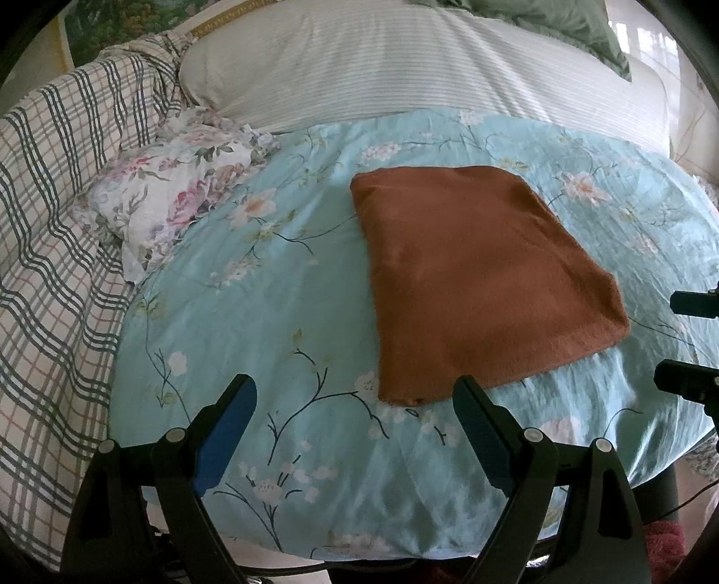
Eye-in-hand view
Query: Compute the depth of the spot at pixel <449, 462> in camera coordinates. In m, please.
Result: 0.165 meters
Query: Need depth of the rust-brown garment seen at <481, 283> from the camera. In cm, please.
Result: 21.6 centimeters
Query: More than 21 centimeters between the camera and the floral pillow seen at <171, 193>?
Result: yes
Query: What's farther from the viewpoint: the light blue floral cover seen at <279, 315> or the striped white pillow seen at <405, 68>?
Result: the striped white pillow
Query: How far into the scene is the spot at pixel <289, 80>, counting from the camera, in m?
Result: 0.455 meters
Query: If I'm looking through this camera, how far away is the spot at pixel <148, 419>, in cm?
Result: 21.9 centimeters
